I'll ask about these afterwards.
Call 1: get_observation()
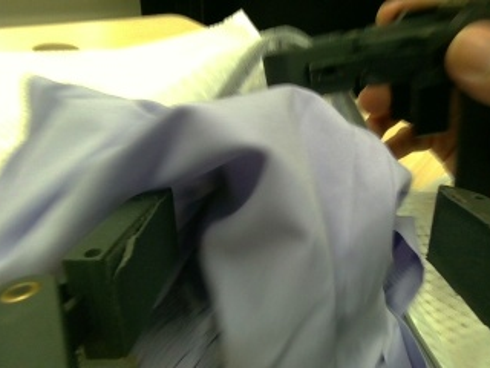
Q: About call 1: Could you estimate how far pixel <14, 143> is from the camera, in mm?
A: It's about 276 millimeters away.
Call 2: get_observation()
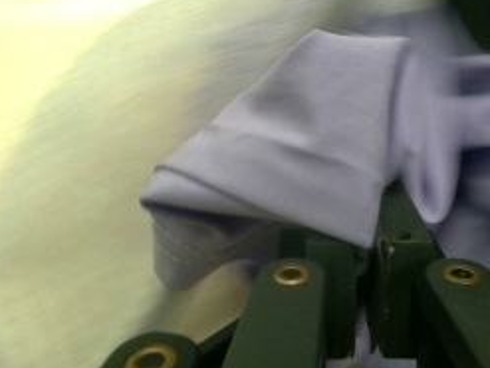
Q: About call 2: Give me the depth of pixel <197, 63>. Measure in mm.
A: Estimated at 246 millimeters.
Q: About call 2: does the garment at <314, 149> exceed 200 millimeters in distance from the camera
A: no
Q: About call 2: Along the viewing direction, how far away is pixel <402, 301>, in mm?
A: It's about 75 millimeters away.
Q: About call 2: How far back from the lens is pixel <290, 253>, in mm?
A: The depth is 90 millimeters.
